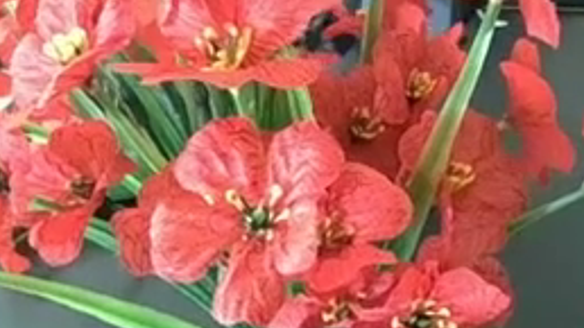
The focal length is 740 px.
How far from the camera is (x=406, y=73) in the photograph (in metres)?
0.175

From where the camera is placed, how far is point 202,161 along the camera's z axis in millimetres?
121

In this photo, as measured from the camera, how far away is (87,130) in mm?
161

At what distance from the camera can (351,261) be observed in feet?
0.397

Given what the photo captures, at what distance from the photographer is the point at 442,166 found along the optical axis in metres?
0.150

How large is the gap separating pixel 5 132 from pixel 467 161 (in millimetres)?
95

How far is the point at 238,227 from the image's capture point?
120 millimetres

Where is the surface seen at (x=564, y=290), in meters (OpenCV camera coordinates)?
(0.175, 0.081, 0.447)

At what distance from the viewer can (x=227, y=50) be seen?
122mm

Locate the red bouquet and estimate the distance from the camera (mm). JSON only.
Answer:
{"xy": [263, 145], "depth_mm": 122}

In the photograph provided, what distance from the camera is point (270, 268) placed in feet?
0.384

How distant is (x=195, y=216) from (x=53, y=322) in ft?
1.441

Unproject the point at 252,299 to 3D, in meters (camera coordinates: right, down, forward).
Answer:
(-0.006, 0.021, 0.115)
